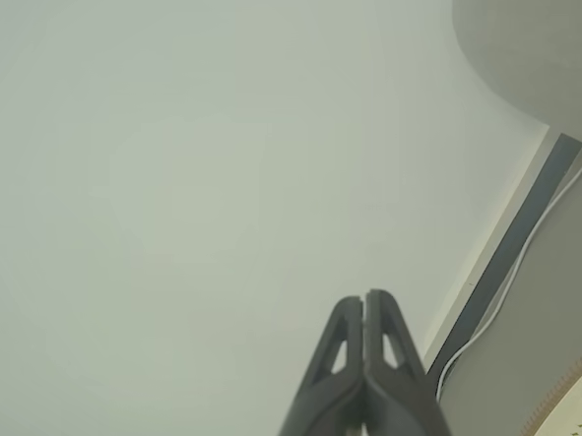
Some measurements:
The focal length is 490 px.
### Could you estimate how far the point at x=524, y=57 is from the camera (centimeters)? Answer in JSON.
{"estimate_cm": 32.4}

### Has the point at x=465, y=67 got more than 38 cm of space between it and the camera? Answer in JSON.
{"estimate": true}

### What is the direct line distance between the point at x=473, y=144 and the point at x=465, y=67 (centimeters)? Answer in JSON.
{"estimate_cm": 11.4}

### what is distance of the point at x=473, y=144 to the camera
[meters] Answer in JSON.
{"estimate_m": 0.712}

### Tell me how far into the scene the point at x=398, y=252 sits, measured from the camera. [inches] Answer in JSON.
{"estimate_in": 30.8}

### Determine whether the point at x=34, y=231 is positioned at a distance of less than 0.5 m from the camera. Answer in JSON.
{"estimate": false}

